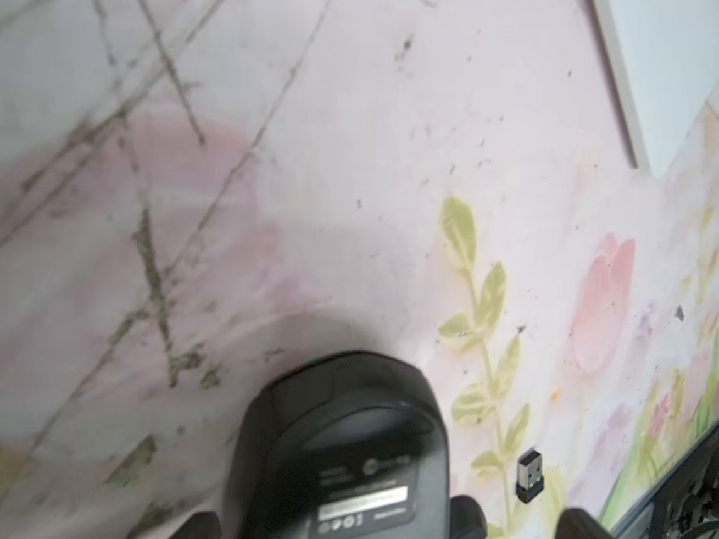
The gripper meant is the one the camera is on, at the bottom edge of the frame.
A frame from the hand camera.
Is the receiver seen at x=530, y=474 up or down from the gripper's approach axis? Down
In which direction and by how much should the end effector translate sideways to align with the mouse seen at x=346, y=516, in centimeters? Left: 0.9 centimeters
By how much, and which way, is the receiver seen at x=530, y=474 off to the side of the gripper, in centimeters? Right: 6.6 centimeters
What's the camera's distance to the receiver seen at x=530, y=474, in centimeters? 19.6 centimeters
